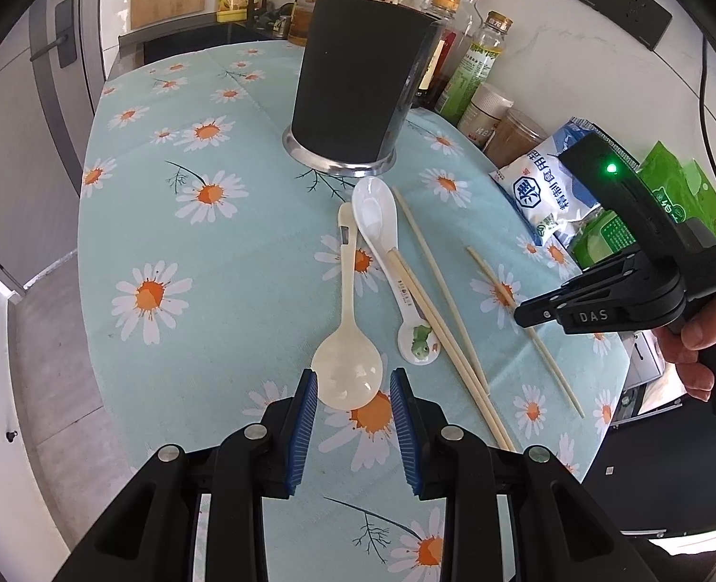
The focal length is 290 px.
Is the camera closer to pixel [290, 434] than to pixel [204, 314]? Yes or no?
yes

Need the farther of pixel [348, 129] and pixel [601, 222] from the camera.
pixel [601, 222]

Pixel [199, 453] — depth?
around 6.8 centimeters

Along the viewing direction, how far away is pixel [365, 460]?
around 14.9 centimeters

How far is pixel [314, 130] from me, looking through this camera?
around 23.2 centimeters

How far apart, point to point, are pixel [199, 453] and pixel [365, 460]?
around 10.7 centimeters

